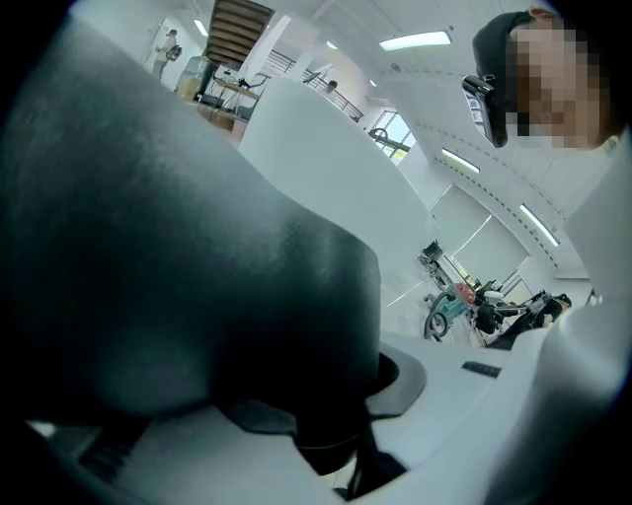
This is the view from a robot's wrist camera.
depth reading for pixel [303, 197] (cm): 44.9
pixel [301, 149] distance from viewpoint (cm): 34.1
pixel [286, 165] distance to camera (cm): 35.9
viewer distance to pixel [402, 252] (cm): 103.7
